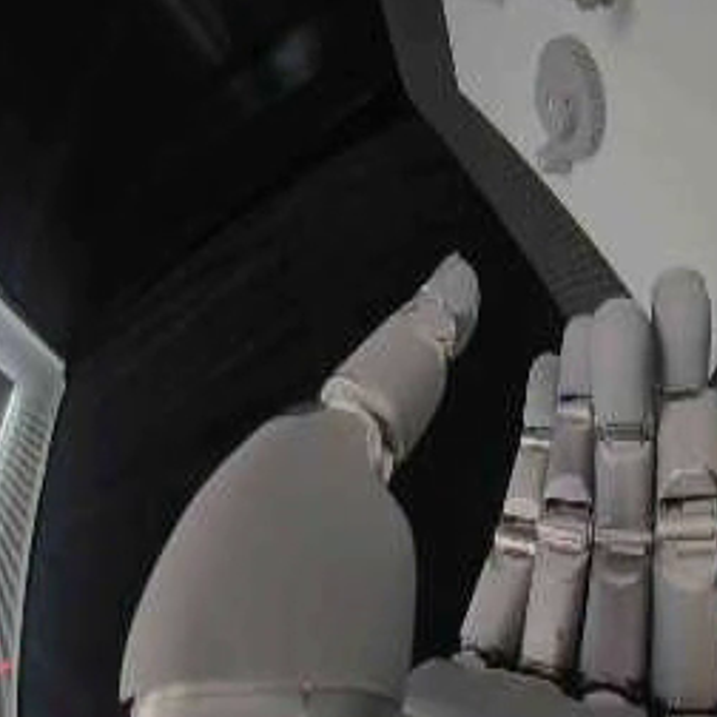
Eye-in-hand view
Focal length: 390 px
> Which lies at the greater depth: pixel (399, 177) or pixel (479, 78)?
pixel (399, 177)
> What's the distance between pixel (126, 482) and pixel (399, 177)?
~1.293 m
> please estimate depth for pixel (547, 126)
~0.212 m
